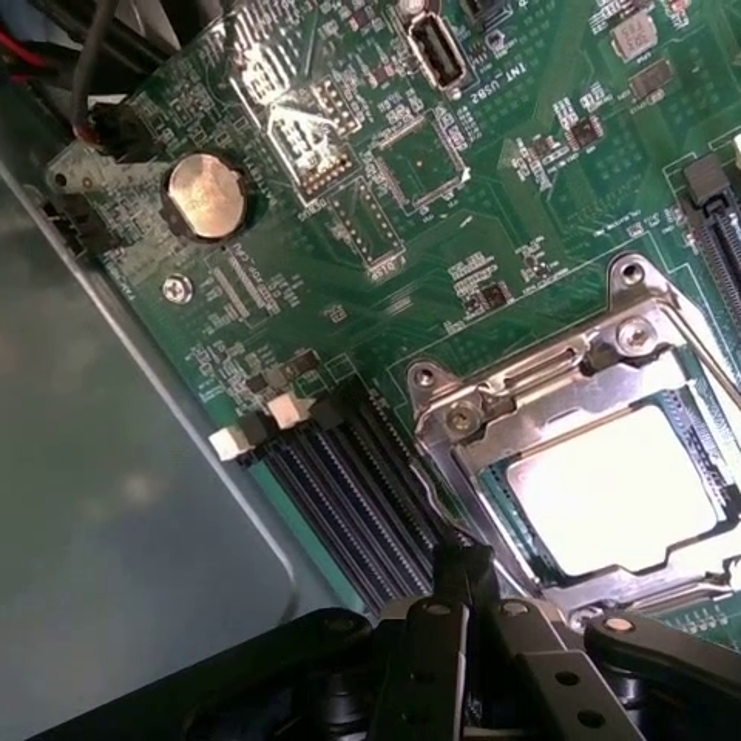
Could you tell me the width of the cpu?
roughly 4.2 centimetres

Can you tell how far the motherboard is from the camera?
roughly 15.1 centimetres

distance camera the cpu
roughly 15.2 centimetres

